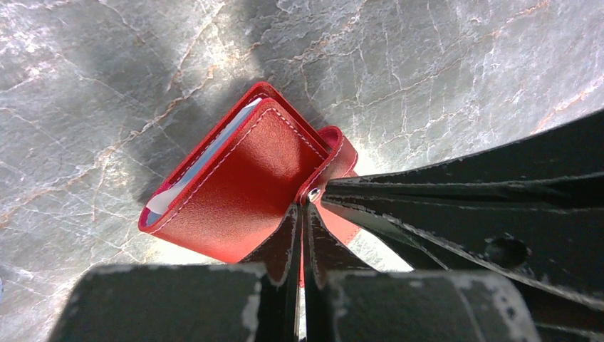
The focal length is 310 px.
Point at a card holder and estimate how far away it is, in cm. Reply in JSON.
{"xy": [278, 159], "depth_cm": 12.9}
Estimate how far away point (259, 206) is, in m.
0.14
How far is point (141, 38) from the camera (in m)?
0.10
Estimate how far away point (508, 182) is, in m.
0.08
